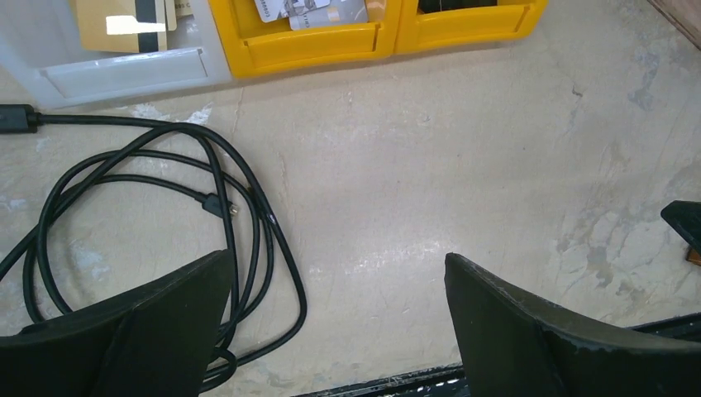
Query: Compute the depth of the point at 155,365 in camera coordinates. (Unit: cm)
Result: 9.1 cm
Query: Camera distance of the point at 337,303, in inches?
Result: 12.5 in
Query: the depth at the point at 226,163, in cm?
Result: 28.2 cm
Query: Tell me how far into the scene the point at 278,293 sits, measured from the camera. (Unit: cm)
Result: 30.4 cm
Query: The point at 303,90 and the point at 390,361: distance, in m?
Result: 0.258 m
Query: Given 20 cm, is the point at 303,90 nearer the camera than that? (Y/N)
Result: N
